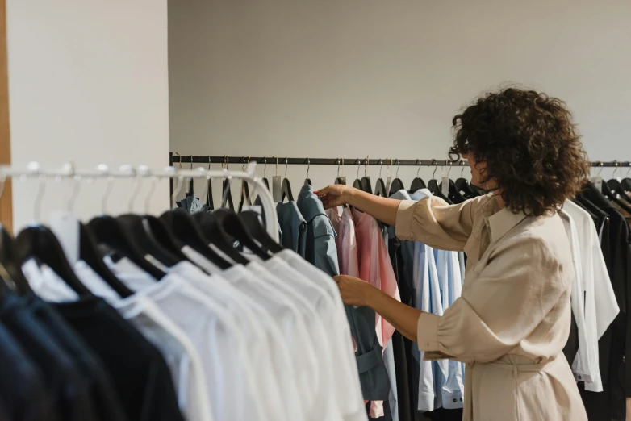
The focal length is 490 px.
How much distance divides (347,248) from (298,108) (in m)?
1.15

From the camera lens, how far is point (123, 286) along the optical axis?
64 centimetres

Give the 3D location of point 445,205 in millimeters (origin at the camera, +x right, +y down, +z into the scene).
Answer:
(444, -18, 1673)

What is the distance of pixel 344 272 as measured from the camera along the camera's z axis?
161 cm

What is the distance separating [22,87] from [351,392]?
1.06 m

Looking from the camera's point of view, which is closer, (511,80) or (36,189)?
(36,189)

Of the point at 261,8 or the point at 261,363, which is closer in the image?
the point at 261,363

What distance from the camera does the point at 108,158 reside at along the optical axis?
1.30 metres

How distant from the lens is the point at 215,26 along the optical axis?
2414mm

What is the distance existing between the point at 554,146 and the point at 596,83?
2038 millimetres

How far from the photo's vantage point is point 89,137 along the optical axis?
127 centimetres

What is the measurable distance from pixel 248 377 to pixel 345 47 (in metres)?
2.26

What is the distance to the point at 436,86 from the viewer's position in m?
2.71

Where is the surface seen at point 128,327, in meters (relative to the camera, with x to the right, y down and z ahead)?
(-0.20, 0.13, 0.53)

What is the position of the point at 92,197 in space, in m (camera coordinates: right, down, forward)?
(-0.58, -0.03, 1.26)

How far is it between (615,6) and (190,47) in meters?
2.45

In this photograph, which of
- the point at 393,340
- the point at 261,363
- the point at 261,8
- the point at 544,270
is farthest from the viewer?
the point at 261,8

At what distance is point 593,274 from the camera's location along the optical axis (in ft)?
5.90

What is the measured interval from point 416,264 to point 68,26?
126 cm

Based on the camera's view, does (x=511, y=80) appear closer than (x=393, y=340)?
No

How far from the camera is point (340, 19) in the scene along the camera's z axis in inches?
101

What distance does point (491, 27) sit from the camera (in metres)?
2.75

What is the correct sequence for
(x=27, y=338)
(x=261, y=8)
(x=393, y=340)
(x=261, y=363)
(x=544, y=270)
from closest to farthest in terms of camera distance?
(x=27, y=338) < (x=261, y=363) < (x=544, y=270) < (x=393, y=340) < (x=261, y=8)
